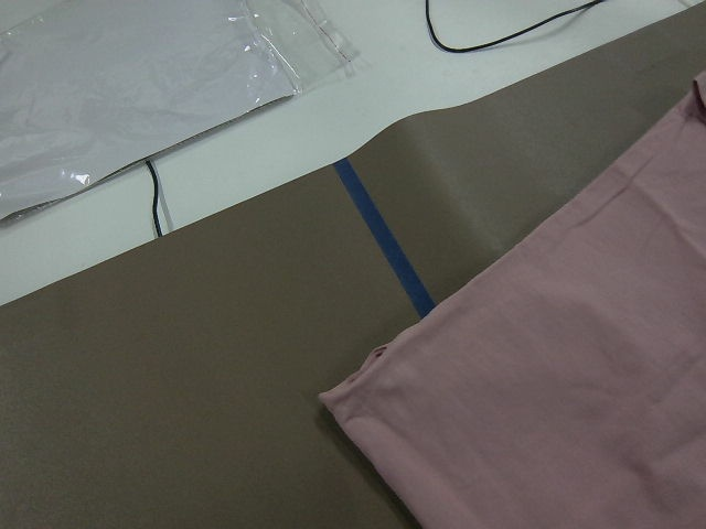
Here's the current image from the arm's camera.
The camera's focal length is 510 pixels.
depth from camera for the spot at (x=179, y=399)
(in centimetres) Leave out the unit. Answer: 26.9
how far away is the spot at (x=4, y=85) from the camera in this shot
(in centimetres) Leave out the unit. Answer: 58.0
Looking at this photo, what's the depth of the spot at (x=543, y=220) in centimetres? Leave out the unit. Answer: 29.1
